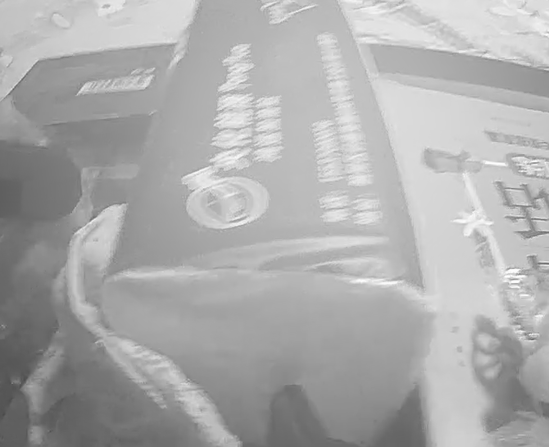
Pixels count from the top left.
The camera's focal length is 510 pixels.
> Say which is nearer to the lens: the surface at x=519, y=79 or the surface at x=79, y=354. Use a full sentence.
Of the surface at x=519, y=79 and the surface at x=79, y=354, the lower depth value goes to the surface at x=79, y=354.
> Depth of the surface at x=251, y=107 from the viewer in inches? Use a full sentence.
Along the camera's viewing axis, the surface at x=251, y=107 is 5.6 in out.
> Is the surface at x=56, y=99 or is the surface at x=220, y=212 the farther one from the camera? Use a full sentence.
Between the surface at x=56, y=99 and the surface at x=220, y=212, the greater distance from the camera belongs to the surface at x=56, y=99.
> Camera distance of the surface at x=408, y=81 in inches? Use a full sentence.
The estimated depth of the surface at x=408, y=81 from the camera is 11.5 in.
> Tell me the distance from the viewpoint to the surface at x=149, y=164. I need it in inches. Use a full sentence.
Measured from the camera, the surface at x=149, y=164 is 4.9 in away.
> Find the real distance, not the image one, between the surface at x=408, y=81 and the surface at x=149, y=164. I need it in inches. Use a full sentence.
Taking depth into account, the surface at x=408, y=81 and the surface at x=149, y=164 are 8.5 in apart.
